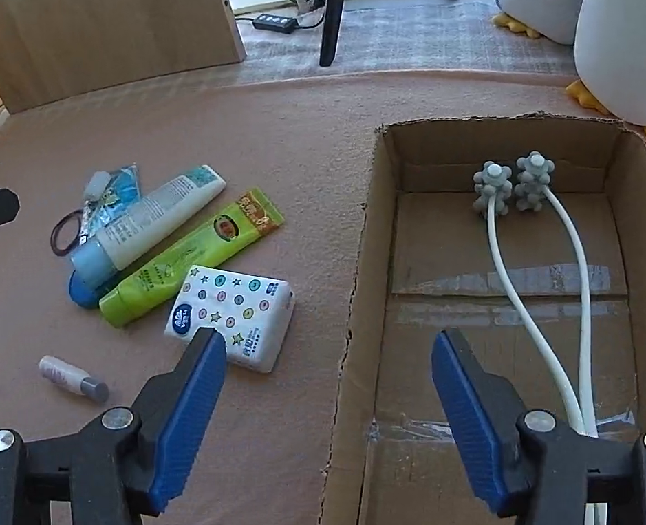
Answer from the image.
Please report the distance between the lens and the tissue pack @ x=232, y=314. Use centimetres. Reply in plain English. Somewhere near 25.4 cm.
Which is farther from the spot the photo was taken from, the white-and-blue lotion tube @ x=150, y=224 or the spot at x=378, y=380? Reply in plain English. The white-and-blue lotion tube @ x=150, y=224, by depth.
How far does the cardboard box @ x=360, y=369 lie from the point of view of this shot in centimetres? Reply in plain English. It's 20.5 cm away.
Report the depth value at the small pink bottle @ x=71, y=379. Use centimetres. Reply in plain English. 27.3 cm or so.
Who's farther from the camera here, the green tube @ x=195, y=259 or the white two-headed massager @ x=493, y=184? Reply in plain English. I think the green tube.
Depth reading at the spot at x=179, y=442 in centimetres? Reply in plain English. Around 8.0 cm.
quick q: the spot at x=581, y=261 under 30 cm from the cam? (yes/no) yes
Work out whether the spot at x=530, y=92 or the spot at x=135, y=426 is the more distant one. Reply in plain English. The spot at x=530, y=92, I'd say.
